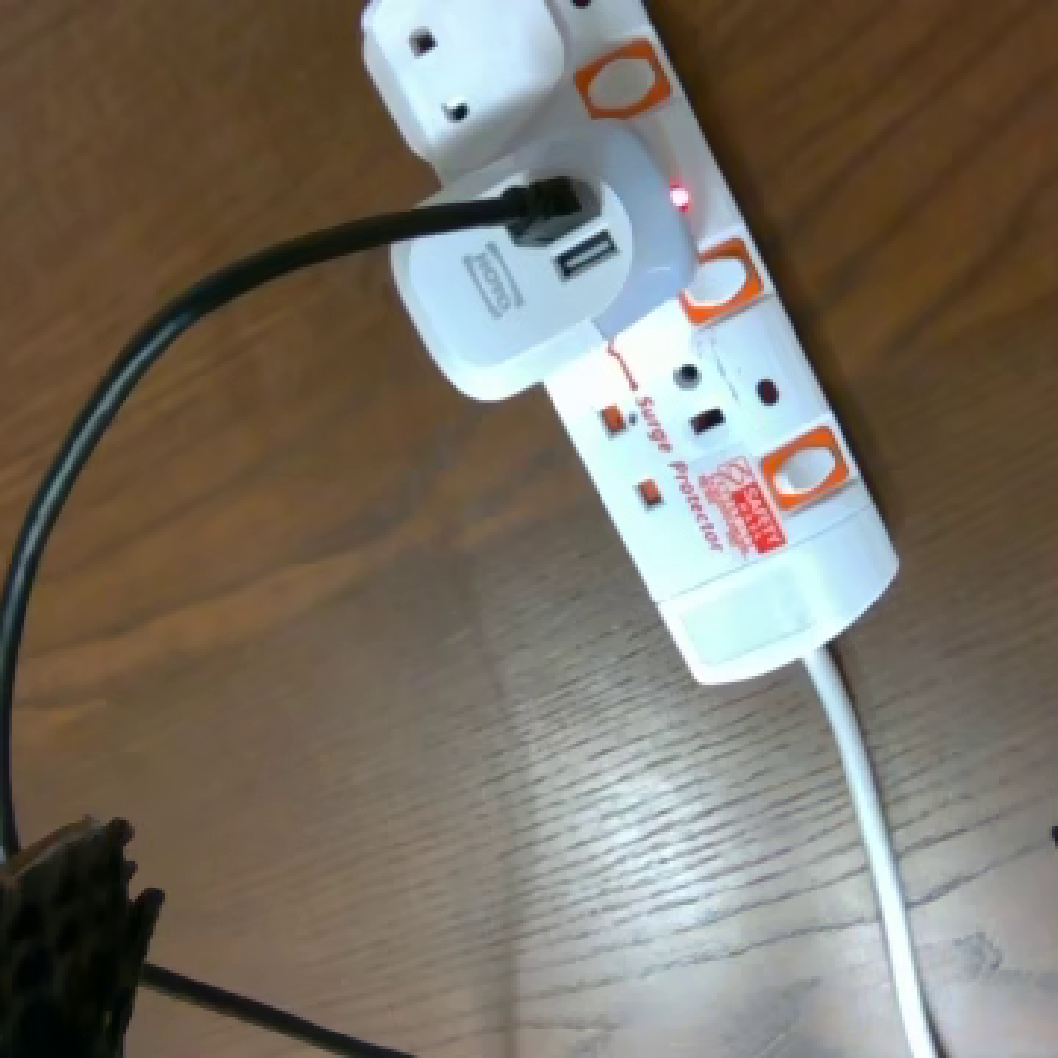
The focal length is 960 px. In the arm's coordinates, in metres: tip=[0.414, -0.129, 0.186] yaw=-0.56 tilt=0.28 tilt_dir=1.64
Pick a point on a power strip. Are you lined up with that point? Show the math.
Power strip: pixel (689, 401)
Going straight down, the gripper lands at: (674, 530)
Error right in the image ≈ 0.003 m
Error up in the image ≈ 0.035 m
Image right, in the arm's axes = (cos(yaw), sin(yaw)) = (cos(-0.56), sin(-0.56)) = (0.847, -0.531)
Image up, in the arm's axes = (-sin(yaw), cos(yaw)) = (0.531, 0.847)
Move = error right × image right + error up × image up = 0.003 × (0.847, -0.531) + 0.035 × (0.531, 0.847) = (0.021, 0.028) m
New position = tip + move = (0.414, -0.129) + (0.021, 0.028) = (0.435, -0.101) m
Length of the move = √(0.021² + 0.028²) = 0.035 m
Lined up (within 0.02 m)? 0.035 ≥ 0.02, so no
